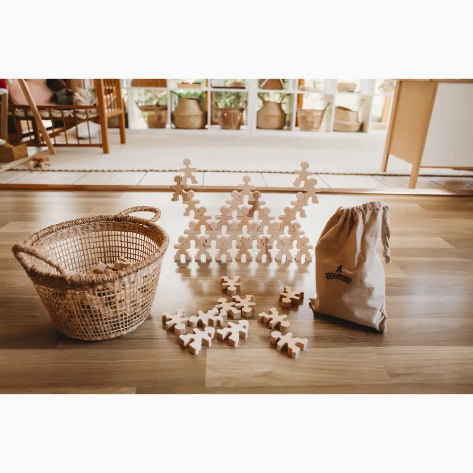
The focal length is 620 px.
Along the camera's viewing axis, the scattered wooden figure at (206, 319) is 1.30 metres out.
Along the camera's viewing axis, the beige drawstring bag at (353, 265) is 1.26 metres out.
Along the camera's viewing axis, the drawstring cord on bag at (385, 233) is 1.28 metres out.
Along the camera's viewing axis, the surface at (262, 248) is 1.58 metres out.
